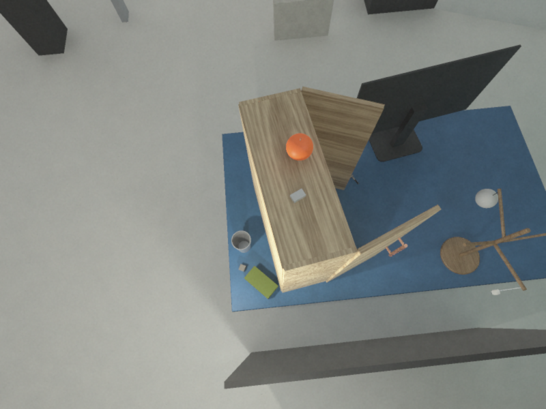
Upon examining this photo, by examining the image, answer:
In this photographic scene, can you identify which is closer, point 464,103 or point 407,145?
point 464,103

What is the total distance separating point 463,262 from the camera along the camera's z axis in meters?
1.316

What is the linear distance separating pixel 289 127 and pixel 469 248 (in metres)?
0.966

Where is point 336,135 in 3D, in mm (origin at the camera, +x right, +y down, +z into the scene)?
(208, -226, 1070)

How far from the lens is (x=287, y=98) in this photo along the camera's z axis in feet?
2.976

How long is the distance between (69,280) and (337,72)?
253.8cm

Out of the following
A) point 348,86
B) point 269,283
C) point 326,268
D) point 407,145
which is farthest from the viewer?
point 348,86

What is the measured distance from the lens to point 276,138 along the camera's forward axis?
2.839 ft

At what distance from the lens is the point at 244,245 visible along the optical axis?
1368mm

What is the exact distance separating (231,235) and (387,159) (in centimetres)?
77.5

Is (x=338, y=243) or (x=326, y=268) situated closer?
(x=338, y=243)

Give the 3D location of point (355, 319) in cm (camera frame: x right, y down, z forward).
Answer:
(52.3, 72.6, 206.9)

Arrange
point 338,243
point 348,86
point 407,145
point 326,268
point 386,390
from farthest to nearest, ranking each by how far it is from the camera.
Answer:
point 348,86
point 386,390
point 407,145
point 326,268
point 338,243

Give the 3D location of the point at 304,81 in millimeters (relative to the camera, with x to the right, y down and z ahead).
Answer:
(261, -1013, 2697)

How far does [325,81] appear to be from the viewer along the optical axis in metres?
2.693

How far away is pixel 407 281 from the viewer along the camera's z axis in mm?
1309

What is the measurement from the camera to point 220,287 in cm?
215.2

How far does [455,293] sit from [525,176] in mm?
960

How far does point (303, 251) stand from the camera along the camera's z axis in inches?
29.99

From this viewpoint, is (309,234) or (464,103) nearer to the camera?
(309,234)

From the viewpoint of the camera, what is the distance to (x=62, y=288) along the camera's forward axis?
2170 mm

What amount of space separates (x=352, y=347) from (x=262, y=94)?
196.5cm

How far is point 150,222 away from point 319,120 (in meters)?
1.680
